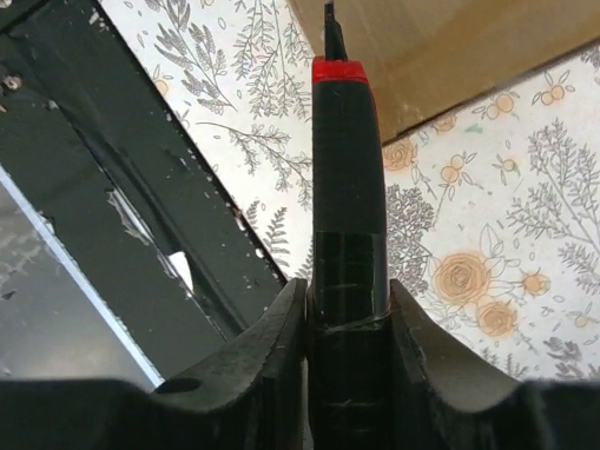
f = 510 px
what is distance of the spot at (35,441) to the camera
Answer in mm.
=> 33 mm
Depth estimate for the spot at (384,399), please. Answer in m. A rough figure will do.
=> 0.10 m
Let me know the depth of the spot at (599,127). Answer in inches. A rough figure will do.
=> 13 in
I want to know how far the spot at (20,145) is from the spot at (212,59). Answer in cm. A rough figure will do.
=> 15 cm
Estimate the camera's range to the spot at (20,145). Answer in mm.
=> 375 mm
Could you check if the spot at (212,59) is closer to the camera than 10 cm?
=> nope
